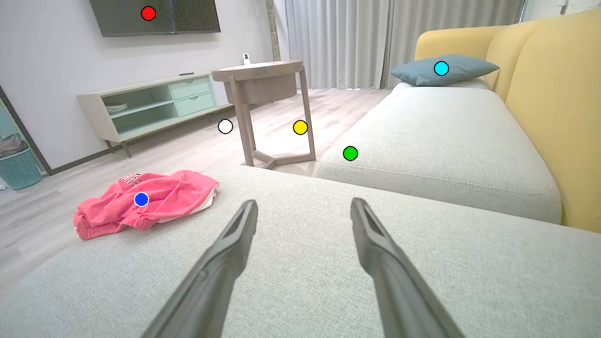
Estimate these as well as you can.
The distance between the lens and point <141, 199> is 0.4m.
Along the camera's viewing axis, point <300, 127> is 2.1m out.
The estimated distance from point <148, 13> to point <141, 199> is 2.4m.
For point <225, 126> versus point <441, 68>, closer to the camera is point <441, 68>.
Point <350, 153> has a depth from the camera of 0.6m.
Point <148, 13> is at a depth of 1.9m.
